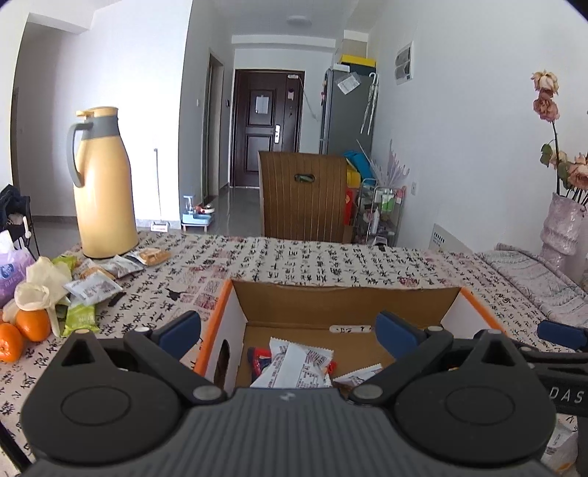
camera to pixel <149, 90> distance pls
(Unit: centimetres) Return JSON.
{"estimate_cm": 212}
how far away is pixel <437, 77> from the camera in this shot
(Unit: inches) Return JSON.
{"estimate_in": 52}
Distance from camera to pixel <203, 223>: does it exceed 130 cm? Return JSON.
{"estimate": true}
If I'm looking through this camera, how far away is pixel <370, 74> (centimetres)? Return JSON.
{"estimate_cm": 250}
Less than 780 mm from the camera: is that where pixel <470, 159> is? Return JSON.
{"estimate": false}
